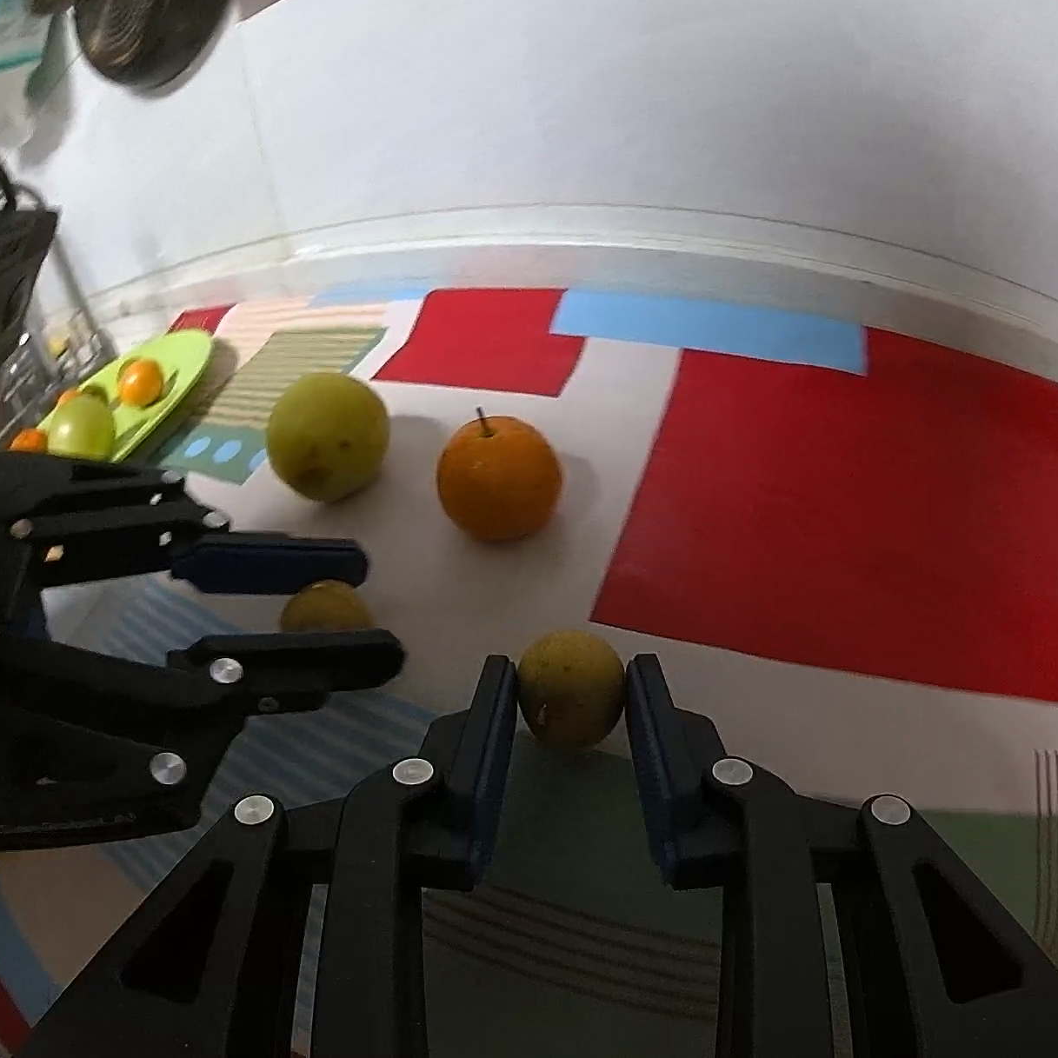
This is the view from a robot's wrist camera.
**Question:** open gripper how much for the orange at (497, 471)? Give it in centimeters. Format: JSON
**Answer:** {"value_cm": 4}

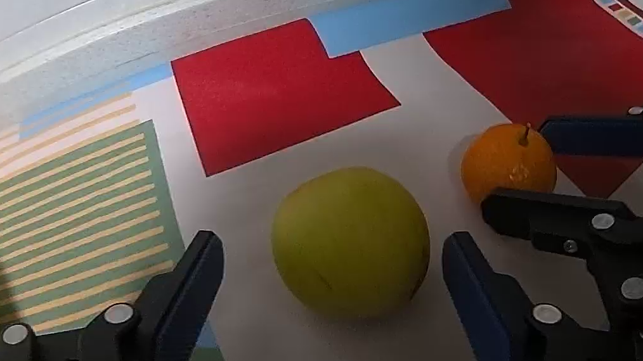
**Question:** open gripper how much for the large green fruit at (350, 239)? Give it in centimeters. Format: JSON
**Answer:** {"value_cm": 5}

